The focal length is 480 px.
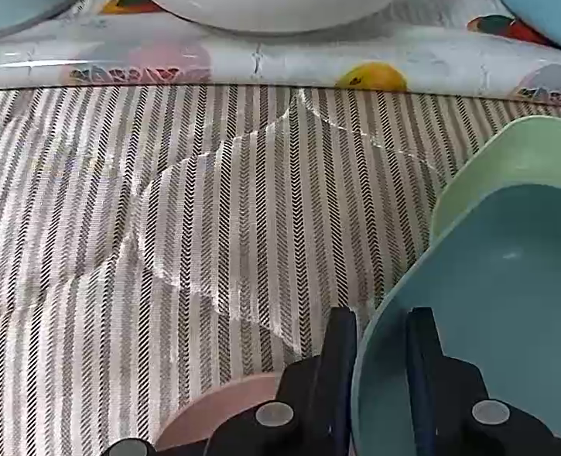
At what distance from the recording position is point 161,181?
0.697 feet

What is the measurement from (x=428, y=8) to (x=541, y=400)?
0.269 metres

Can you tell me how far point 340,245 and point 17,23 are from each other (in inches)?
9.52

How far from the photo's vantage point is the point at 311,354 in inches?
7.07

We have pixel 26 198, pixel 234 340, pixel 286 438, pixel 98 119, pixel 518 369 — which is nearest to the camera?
pixel 286 438

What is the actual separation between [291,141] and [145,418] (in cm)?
14.1

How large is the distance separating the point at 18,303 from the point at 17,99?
118 mm

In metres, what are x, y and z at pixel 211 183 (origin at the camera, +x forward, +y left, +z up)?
(0.214, 0.031, 0.020)

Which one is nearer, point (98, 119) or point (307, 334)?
point (307, 334)

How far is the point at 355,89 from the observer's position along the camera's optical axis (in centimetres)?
24.2

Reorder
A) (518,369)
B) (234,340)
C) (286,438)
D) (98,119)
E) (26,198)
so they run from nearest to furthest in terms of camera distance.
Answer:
(286,438) < (518,369) < (234,340) < (26,198) < (98,119)

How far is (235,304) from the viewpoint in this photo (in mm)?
188

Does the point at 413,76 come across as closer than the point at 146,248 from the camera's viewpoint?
No

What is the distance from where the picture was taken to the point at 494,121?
0.807ft

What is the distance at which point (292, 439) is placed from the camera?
0.078 meters

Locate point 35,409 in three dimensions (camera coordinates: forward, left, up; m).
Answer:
(0.161, 0.099, -0.070)

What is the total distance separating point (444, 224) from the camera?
0.599 ft

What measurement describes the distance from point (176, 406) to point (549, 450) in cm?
13.5

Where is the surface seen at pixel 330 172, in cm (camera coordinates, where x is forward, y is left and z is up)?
(22.2, -2.3, 2.6)

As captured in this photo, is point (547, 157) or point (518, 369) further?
point (547, 157)

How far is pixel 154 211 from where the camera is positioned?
8.09 inches

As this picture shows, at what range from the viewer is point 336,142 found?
0.231 meters
